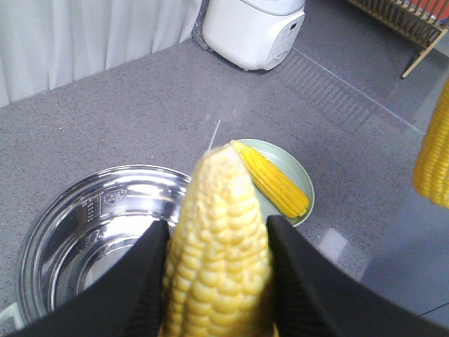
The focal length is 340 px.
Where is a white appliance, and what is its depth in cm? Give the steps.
Position in the image: (253, 33)
Edges: (203, 35), (297, 35)
Size in the image = 297 - 203 = 94 px
True size ≈ 23.3 cm
Distance = focal length * true size / size in the image = 340 * 23.3 / 94 = 84.3 cm
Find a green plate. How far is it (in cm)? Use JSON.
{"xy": [279, 157], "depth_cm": 67.5}
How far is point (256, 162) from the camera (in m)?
0.612
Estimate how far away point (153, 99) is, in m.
0.714
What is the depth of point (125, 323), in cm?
6.7
